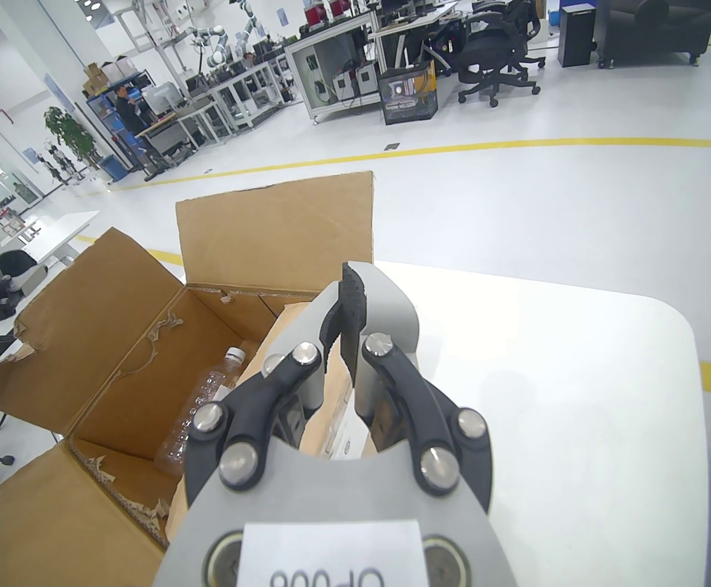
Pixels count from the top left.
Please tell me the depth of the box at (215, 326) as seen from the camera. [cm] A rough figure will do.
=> 42 centimeters.
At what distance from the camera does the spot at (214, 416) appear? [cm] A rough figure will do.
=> 7 centimeters.
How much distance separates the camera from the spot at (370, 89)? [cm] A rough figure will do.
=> 282 centimeters.
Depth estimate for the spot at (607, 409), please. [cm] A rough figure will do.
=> 26 centimeters.
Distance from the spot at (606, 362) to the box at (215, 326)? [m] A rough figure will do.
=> 0.53 meters.
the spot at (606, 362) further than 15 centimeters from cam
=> Yes.
